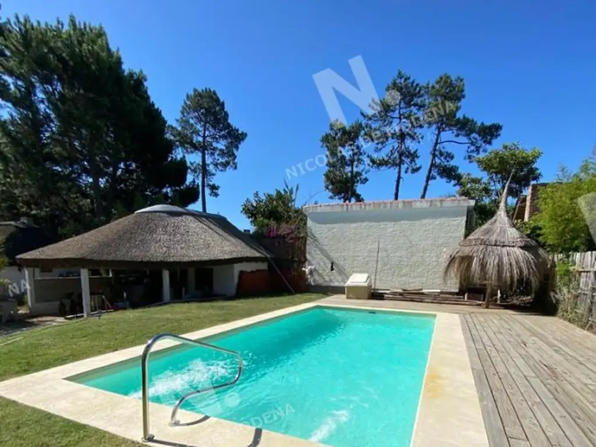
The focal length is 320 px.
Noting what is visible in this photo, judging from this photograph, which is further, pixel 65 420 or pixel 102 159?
pixel 102 159

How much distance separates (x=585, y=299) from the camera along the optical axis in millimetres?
7766

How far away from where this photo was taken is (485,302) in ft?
37.4

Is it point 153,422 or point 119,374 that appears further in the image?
point 119,374

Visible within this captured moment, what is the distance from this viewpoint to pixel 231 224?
19.5 metres

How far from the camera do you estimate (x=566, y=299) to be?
8945 mm

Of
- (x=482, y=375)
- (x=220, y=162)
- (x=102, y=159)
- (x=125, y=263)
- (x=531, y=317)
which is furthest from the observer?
(x=220, y=162)

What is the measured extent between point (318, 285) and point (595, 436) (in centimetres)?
1346

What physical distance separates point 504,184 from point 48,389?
80.5 ft

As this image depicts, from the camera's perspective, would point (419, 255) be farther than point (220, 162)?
No

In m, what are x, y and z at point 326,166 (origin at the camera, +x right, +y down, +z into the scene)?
(2.38, -4.83, 26.88)

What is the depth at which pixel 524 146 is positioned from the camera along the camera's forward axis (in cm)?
2114

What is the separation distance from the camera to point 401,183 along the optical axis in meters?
23.8

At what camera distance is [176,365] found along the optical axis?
598 cm

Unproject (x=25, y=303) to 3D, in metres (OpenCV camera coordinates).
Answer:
(-14.32, 4.21, 16.78)

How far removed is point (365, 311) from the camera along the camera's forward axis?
11133 millimetres

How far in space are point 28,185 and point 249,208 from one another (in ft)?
42.5

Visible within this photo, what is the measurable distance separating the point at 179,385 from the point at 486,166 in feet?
73.4

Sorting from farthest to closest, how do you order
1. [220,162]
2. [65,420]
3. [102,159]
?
[220,162]
[102,159]
[65,420]

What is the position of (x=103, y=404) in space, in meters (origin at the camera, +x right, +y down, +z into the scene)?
(-2.28, 2.13, 3.75)

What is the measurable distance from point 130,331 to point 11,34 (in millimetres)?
19779

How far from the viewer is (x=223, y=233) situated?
1672 cm

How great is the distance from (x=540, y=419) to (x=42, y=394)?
5757 millimetres
